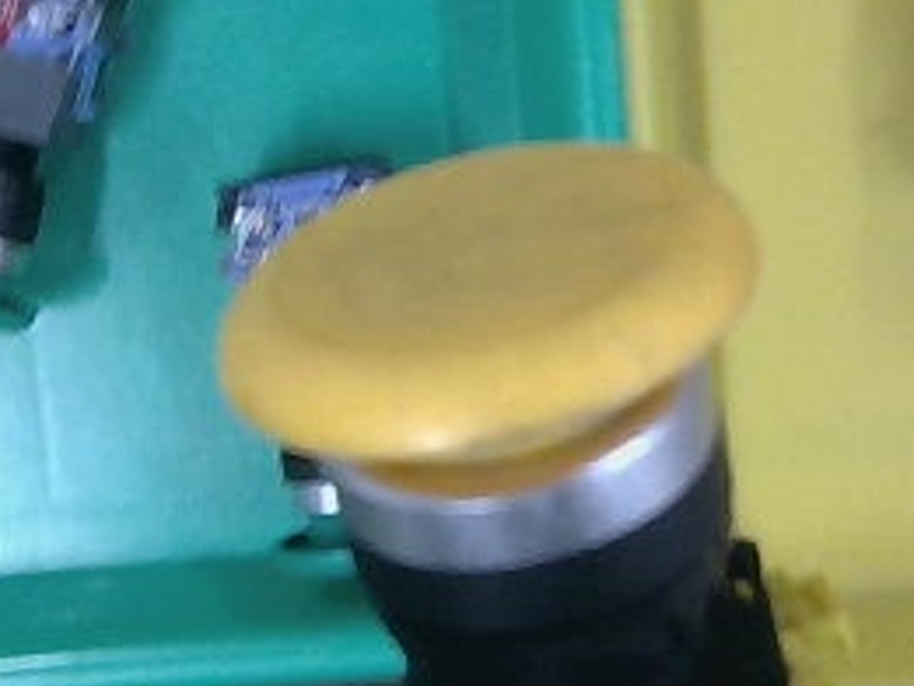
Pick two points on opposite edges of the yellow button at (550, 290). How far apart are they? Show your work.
Physical span: about 4.0 cm
Edges: (220, 373), (750, 241)
Apparent span = sqrt((750 - 220)^2 + (373 - 241)^2) = 546 px
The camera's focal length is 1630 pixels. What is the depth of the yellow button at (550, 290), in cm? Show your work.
Depth = focal length * physical span / apparent span = 1630 * 4.0 / 546 = 11.9 cm
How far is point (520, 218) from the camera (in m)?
0.127
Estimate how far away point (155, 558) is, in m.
0.348
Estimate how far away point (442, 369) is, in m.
0.109
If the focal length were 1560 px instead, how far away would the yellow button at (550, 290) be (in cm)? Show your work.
Depth = focal length * physical span / apparent span = 1560 * 4.0 / 546 = 11.4 cm
